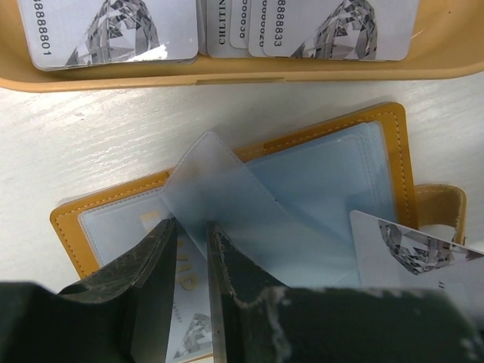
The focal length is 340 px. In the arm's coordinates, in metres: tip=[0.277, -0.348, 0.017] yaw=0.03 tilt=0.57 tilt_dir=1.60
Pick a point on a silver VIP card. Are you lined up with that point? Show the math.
Silver VIP card: pixel (84, 32)
Going straight down, the gripper lands at: (192, 225)
Gap right in the picture ≈ -0.033 m
Gap up in the picture ≈ 0.076 m
Picture right, in the arm's axes = (cos(yaw), sin(yaw)) = (cos(0.03), sin(0.03)) = (1.000, 0.030)
Picture up, in the arm's axes = (-sin(yaw), cos(yaw)) = (-0.030, 1.000)
Move = gap right × picture right + gap up × picture up = -0.033 × (1.000, 0.030) + 0.076 × (-0.030, 1.000) = (-0.035, 0.075) m
Target = tip + move = (0.277, -0.348) + (-0.035, 0.075) = (0.242, -0.273) m
Distance to move = √((-0.035)² + 0.075²) = 0.083 m
Lined up (within 0.02 m)? 0.083 ≥ 0.02, so no
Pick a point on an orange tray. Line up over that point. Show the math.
Orange tray: pixel (468, 31)
Going straight down, the gripper lands at: (192, 225)
Gap right in the picture ≈ 0.097 m
Gap up in the picture ≈ 0.079 m
Picture right, in the arm's axes = (cos(yaw), sin(yaw)) = (cos(0.03), sin(0.03)) = (1.000, 0.030)
Picture up, in the arm's axes = (-sin(yaw), cos(yaw)) = (-0.030, 1.000)
Move = gap right × picture right + gap up × picture up = 0.097 × (1.000, 0.030) + 0.079 × (-0.030, 1.000) = (0.095, 0.082) m
Target = tip + move = (0.277, -0.348) + (0.095, 0.082) = (0.372, -0.266) m
Distance to move = √(0.095² + 0.082²) = 0.125 m
Already lined up (within 0.02 m)? 0.125 ≥ 0.02, so no
